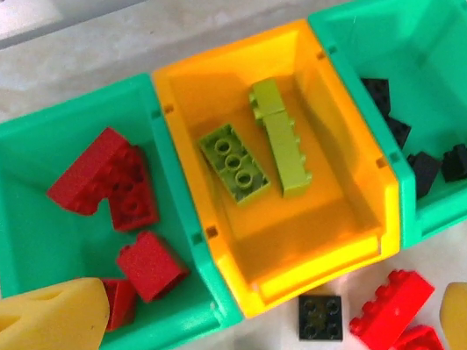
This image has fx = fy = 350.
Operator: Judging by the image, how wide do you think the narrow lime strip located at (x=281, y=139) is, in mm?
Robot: 20 millimeters
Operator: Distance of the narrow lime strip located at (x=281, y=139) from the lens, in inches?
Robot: 10.7 inches
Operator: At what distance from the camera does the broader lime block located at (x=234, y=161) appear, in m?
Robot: 0.283 meters
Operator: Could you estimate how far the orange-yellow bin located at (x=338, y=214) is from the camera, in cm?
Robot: 28.6 centimeters
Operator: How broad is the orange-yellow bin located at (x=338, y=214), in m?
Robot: 0.121 meters
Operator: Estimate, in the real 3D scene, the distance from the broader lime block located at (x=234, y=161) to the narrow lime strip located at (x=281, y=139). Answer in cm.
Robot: 4.3 centimeters
